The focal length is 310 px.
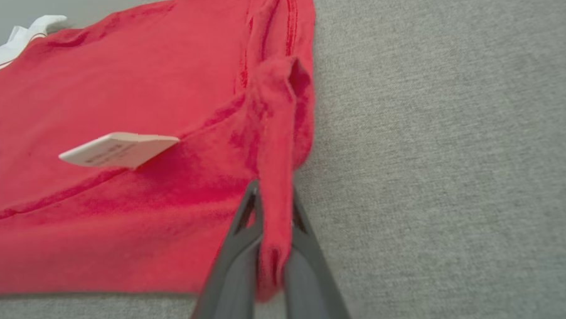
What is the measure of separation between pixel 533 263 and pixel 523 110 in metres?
0.065

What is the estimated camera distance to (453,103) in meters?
0.147

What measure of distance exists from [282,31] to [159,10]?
0.130 meters

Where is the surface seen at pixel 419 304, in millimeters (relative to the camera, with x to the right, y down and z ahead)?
(47, 51, 111)

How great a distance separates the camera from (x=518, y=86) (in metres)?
0.144

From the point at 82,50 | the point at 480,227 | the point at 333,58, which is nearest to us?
the point at 480,227

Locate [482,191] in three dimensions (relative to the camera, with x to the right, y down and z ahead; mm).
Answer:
(76, 12, 124)

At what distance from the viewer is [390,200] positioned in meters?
0.130

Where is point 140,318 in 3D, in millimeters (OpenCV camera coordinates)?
(-63, 70, 130)

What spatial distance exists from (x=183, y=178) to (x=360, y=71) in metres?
0.108

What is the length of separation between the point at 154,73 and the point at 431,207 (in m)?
0.188

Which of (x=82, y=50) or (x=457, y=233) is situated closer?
(x=457, y=233)

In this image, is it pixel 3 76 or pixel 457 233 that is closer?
pixel 457 233

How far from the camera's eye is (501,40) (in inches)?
6.36

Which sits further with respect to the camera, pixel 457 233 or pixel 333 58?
pixel 333 58

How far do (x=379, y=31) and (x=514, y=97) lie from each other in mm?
79

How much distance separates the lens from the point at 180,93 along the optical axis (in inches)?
7.56

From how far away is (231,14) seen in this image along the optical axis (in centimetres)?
22.9

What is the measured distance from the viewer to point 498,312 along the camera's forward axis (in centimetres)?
10.5

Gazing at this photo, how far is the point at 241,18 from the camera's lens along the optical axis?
0.222 m

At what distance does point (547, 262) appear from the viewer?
0.108m

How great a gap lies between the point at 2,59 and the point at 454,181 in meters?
0.427

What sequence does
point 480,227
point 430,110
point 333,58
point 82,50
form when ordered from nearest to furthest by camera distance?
point 480,227, point 430,110, point 333,58, point 82,50
